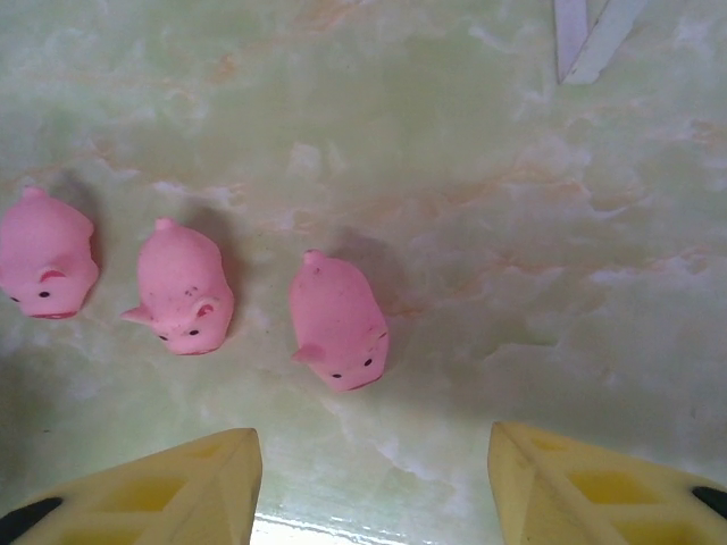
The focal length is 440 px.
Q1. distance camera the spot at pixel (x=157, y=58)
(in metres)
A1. Approx. 0.195m.

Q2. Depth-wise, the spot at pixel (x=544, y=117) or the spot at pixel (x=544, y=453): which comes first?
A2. The spot at pixel (x=544, y=453).

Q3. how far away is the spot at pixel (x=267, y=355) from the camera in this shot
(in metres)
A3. Approx. 0.170m.

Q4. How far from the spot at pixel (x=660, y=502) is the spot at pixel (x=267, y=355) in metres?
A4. Approx. 0.136m.

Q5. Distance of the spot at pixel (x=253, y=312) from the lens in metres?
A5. Approx. 0.173m.

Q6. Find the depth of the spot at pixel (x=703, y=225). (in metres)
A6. Approx. 0.160m.

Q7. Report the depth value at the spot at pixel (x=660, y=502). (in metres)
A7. Approx. 0.060m.

